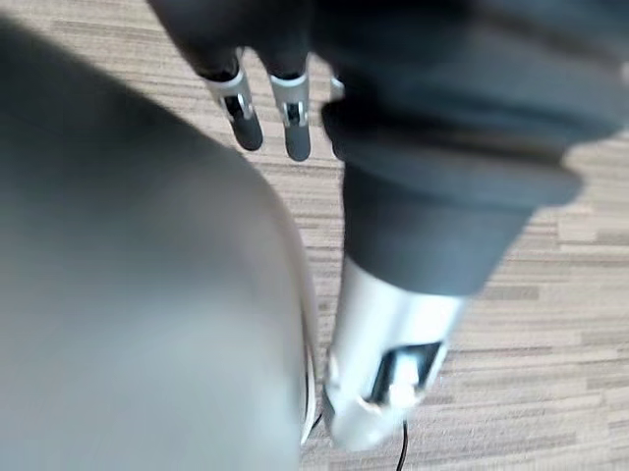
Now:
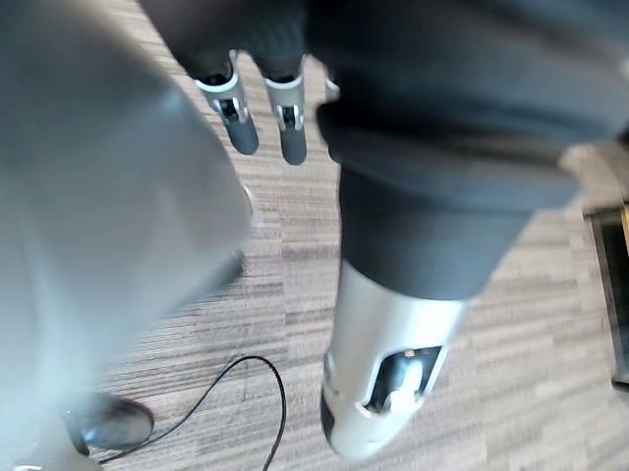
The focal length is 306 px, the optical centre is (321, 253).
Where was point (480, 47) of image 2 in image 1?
on the gripper
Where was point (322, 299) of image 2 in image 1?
hidden
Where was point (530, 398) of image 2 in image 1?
out of view
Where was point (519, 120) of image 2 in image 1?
on the gripper
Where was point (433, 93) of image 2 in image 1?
on the gripper
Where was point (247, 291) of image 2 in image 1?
hidden
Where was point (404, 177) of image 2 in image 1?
on the gripper
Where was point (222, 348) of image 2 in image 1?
hidden
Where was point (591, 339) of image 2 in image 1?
out of view
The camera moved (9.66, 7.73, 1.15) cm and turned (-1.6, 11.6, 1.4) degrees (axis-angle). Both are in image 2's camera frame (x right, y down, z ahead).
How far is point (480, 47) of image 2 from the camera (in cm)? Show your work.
In image 1: it moves with the camera, so can't triangulate
Estimated depth: about 4.5 cm
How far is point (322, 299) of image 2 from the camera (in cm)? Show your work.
In image 1: hidden, so can't triangulate
Estimated depth: about 64.9 cm
